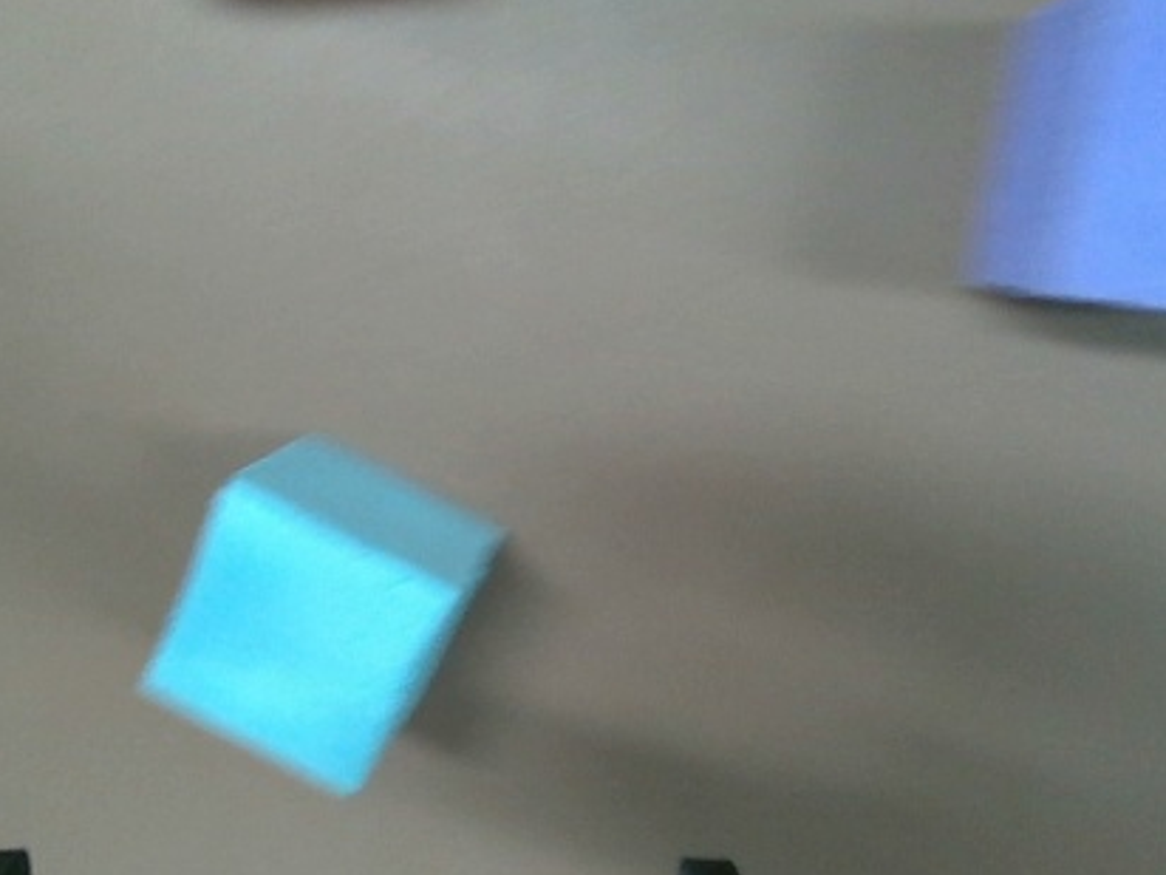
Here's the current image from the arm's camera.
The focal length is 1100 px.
How far does the blue block at 332,579 lie from the point of view of this shot? Roughly is fine. Write numbers in words.
Twenty-six centimetres
Check whether the width of the blue block at 332,579 is under 14 centimetres. Yes or no?
Yes
